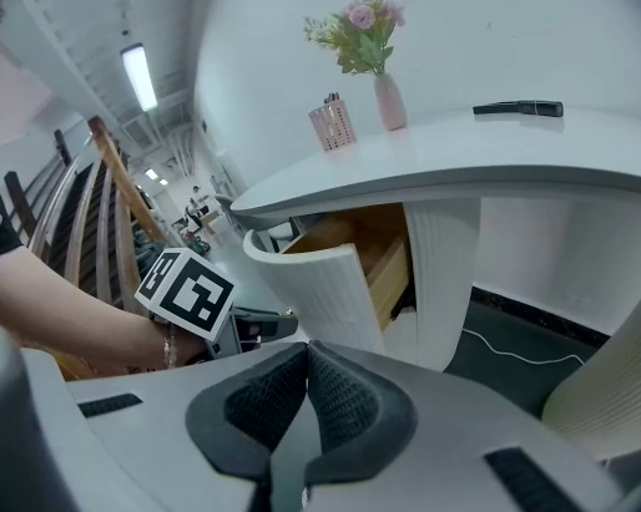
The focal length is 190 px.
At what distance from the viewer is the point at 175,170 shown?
3127mm

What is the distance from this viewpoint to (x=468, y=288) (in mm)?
340

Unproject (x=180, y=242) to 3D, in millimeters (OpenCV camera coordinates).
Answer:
(-2149, -194, 2458)

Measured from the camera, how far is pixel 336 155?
0.981 ft

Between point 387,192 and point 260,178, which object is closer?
point 387,192

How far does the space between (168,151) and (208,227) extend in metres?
1.901

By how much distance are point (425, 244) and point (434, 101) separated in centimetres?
53.9

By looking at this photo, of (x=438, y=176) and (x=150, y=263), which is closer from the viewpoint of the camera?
(x=438, y=176)

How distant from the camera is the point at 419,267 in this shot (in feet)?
0.858

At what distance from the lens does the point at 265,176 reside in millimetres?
1688

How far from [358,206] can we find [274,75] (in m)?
1.189

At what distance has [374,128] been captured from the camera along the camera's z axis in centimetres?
64.6

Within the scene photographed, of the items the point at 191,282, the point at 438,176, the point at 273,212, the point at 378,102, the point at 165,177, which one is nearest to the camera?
the point at 438,176

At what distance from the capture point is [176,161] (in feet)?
10.112

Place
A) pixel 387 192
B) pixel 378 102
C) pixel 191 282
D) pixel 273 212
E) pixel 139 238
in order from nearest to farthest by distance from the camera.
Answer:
pixel 387 192
pixel 191 282
pixel 273 212
pixel 378 102
pixel 139 238

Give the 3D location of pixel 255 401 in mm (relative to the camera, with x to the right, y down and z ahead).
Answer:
(-25, 59, 63)

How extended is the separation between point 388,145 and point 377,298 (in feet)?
0.645

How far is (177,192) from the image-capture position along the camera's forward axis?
3.285 m

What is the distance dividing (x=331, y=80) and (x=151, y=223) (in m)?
2.316

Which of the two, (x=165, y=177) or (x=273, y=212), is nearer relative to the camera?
(x=273, y=212)

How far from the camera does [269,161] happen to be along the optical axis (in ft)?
4.691

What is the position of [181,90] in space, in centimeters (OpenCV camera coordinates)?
(-194.5, -236.2, 170.9)
